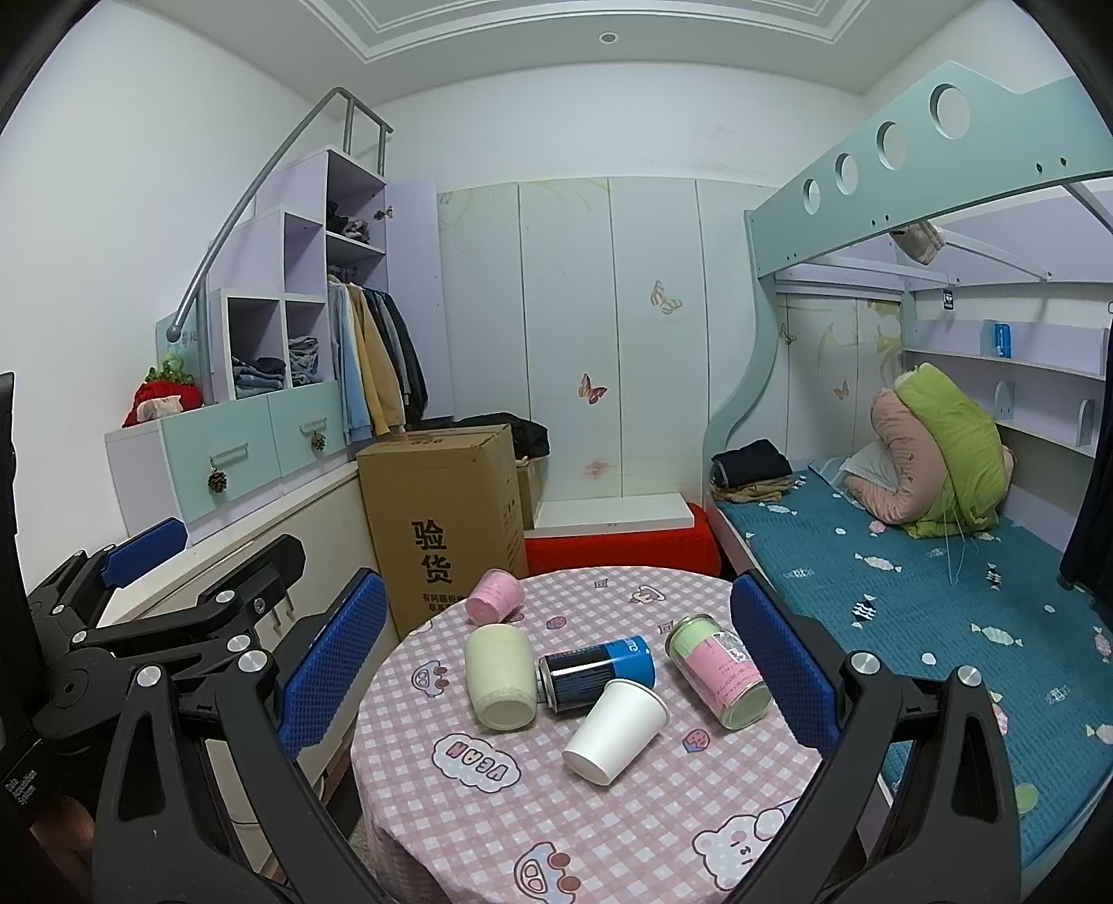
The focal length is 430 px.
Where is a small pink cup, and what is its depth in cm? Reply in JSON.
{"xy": [494, 596], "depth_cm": 54.9}
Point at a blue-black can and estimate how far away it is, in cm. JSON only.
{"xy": [597, 671], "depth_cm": 37.9}
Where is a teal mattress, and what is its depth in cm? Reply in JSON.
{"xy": [905, 577], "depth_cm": 86.7}
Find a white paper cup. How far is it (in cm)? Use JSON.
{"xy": [616, 731], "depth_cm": 30.1}
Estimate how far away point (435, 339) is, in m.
1.725
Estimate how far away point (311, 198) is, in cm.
114.3
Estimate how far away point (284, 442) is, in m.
1.017
